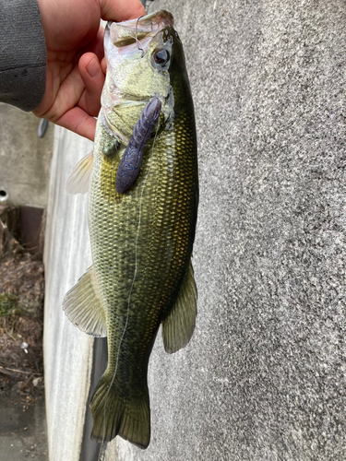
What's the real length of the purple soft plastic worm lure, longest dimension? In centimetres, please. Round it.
8 cm

